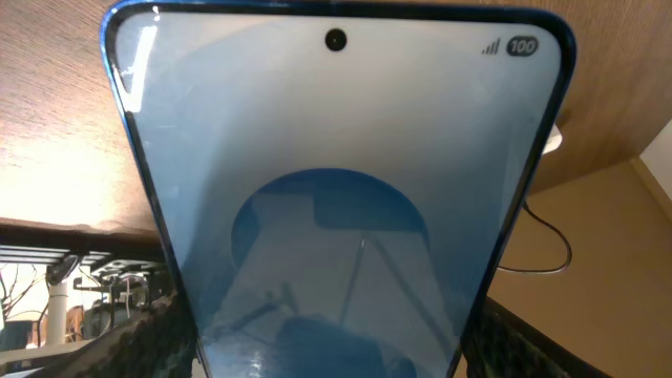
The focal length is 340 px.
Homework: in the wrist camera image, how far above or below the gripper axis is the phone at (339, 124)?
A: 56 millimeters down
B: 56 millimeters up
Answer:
B
